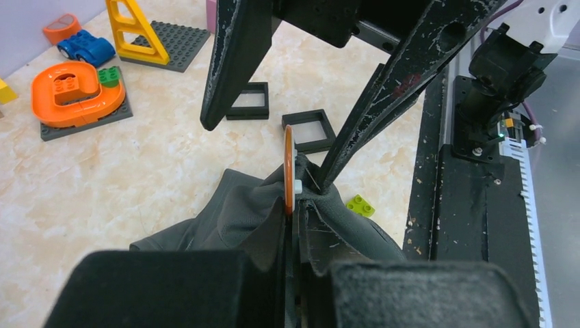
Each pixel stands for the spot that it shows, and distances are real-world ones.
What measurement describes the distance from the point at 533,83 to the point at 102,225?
0.586 meters

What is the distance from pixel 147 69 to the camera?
1.783ft

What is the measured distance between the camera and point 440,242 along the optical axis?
37.2 centimetres

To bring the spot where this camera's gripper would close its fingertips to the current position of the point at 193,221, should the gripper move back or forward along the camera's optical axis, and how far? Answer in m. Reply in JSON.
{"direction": "forward", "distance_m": 0.210}

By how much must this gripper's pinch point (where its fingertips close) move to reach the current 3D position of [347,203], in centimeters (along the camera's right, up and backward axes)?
(7.0, -3.3, -24.4)

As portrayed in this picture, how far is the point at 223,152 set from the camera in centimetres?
44.3

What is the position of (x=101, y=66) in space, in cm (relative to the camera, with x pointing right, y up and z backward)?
(-35.7, 18.0, -54.1)

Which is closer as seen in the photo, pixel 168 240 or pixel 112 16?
pixel 168 240

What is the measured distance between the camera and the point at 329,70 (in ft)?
1.848

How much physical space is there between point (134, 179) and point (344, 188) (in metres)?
0.293

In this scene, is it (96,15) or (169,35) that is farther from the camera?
(96,15)

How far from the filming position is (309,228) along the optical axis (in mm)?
102

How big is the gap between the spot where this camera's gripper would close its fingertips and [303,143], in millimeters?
290

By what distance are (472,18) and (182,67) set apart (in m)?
0.536

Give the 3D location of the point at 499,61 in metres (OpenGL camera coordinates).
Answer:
(0.272, 0.136, -0.387)

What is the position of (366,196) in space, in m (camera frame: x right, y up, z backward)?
(0.099, -0.045, -0.409)

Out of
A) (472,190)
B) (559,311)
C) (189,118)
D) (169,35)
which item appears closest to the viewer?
(559,311)

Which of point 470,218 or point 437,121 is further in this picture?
point 437,121

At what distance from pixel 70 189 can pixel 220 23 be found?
399mm

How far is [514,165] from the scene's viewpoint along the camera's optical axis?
0.440 m

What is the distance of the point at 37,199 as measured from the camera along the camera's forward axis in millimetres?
386

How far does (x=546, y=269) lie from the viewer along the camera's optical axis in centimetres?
35.7

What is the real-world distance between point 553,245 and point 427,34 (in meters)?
0.425

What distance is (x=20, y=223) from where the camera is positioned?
0.367 metres

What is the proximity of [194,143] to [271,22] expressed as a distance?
335 millimetres

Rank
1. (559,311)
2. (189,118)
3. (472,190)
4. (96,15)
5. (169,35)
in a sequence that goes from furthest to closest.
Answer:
(96,15) → (169,35) → (189,118) → (472,190) → (559,311)

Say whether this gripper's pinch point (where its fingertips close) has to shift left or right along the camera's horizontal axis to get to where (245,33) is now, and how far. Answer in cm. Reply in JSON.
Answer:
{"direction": "left", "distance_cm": 2.1}
